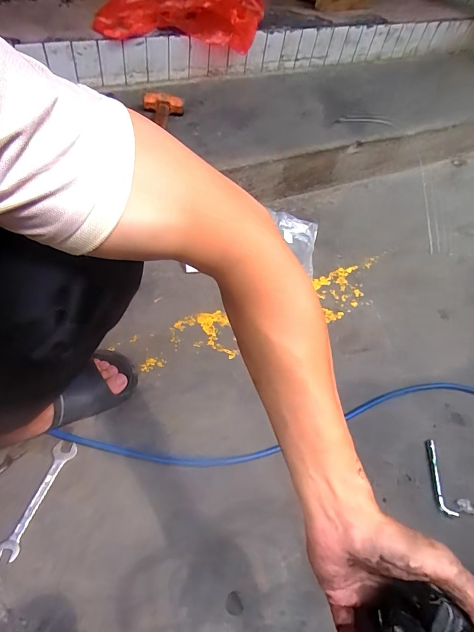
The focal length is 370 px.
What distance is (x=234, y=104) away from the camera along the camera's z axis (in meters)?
0.979

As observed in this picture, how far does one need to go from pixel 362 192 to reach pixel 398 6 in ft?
2.425

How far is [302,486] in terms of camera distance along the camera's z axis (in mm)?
319

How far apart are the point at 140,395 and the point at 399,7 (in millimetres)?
1519

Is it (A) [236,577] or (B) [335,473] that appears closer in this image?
(B) [335,473]

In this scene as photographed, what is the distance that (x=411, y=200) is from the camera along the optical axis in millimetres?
1065

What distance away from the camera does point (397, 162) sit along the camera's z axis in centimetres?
113.2

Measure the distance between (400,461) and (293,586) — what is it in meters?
0.268

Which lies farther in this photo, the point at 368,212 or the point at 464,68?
the point at 464,68

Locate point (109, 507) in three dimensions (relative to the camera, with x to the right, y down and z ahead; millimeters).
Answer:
(-186, 279, 530)

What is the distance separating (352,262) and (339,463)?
27.00 inches

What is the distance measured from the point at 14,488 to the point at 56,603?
0.513 ft

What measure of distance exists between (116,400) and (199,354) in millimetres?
177

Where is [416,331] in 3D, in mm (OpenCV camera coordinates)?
(372, 34, 801)

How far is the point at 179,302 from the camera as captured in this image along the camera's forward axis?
765 millimetres

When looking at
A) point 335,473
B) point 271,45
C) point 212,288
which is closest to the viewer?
point 335,473

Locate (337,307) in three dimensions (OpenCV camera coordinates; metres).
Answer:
(0.218, -0.019, 0.827)

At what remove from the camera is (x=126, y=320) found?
2.334 ft

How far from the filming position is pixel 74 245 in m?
0.213

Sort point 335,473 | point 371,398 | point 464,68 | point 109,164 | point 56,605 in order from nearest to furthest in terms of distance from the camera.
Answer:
point 109,164 < point 335,473 < point 56,605 < point 371,398 < point 464,68

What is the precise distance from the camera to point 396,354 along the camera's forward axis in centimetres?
76.5

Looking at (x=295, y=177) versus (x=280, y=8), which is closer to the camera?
(x=295, y=177)

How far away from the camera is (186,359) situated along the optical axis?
2.280ft
